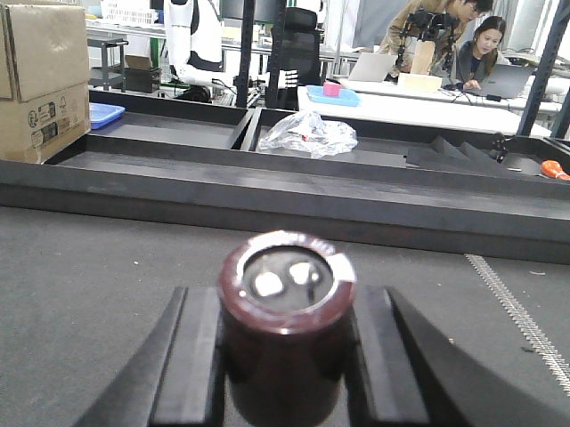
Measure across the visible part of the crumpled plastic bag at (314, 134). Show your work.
Actual span ≈ 30.7 cm
Opposite edges: (269, 129), (356, 139)
Apparent span = √((356 - 269)² + (139 - 129)²) = 88 px
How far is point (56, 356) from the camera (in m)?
0.436
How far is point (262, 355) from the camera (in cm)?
9.5
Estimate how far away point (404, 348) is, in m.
0.094
